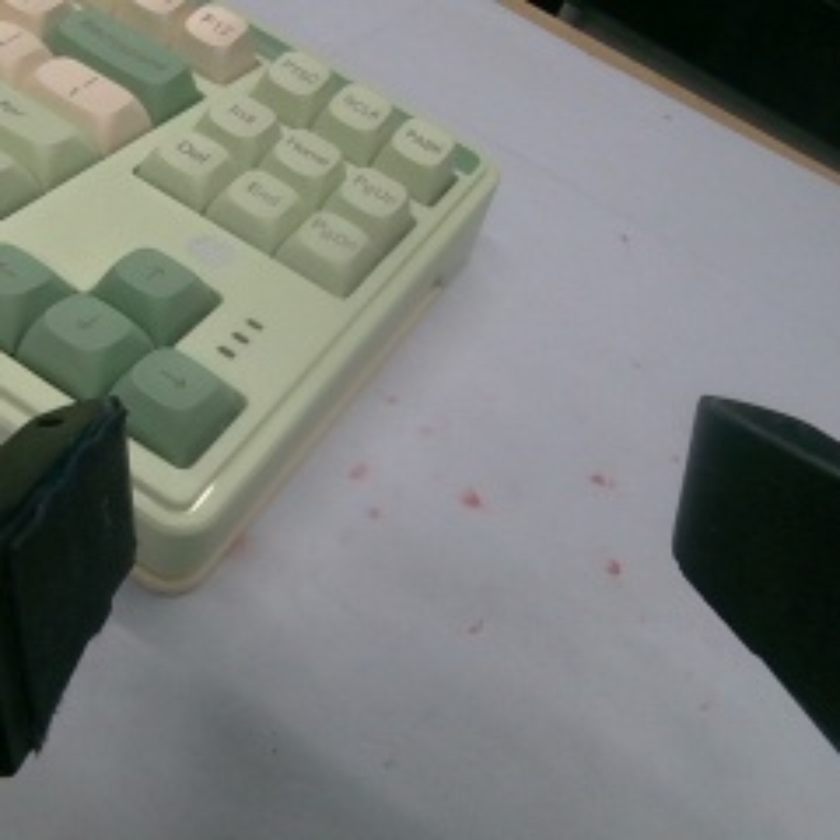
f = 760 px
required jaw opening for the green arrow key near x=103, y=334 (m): 0.017
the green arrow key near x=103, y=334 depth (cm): 13.5
